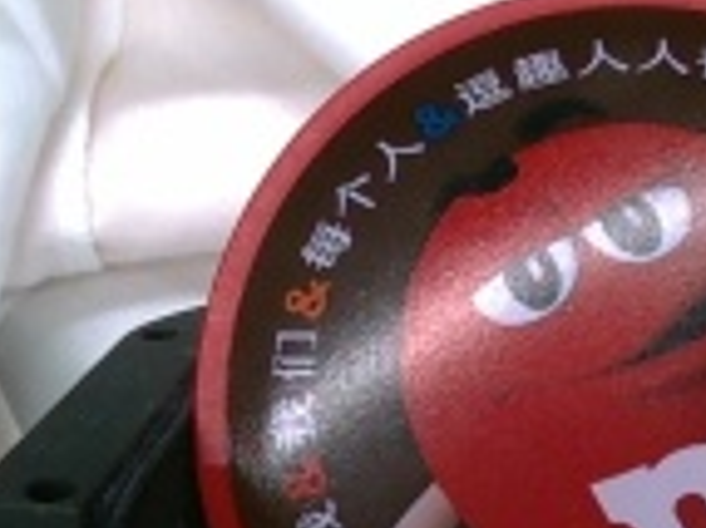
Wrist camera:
Input: Find a round red tin. Give the pixel, then the depth in mm.
Output: (644, 421), 80 mm
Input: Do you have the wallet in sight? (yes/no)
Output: No
Input: Depth estimate for pixel (688, 431), please. Roughly is fine.
Output: The depth is 79 mm.
